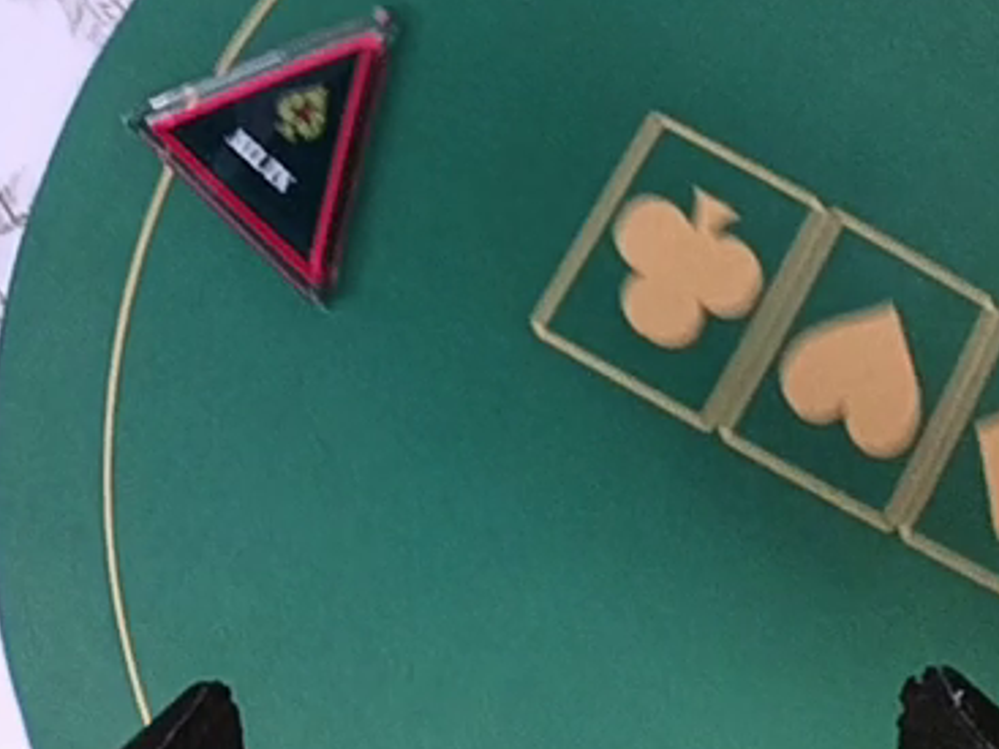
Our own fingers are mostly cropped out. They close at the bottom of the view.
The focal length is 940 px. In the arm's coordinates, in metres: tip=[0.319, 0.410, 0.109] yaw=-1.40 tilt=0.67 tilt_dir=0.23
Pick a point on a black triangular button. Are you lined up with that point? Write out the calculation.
Black triangular button: at (265, 137)
Where the gripper would land if lowered straight down: (595, 604)
Error right in the picture ≈ -0.075 m
Error up in the picture ≈ 0.103 m
Picture right, in the arm's axes = (cos(yaw), sin(yaw)) = (cos(-1.40), sin(-1.40)) = (0.170, -0.985)
Picture up, in the arm's axes = (-sin(yaw), cos(yaw)) = (0.985, 0.170)
Move = error right × picture right + error up × picture up = -0.075 × (0.170, -0.985) + 0.103 × (0.985, 0.170) = (0.089, 0.091) m
Goal = tip + move = (0.319, 0.410) + (0.089, 0.091) = (0.408, 0.501) m
Length of the move = √(0.089² + 0.091²) = 0.127 m
Lined up (within 0.02 m)? 0.127 ≥ 0.02, so no
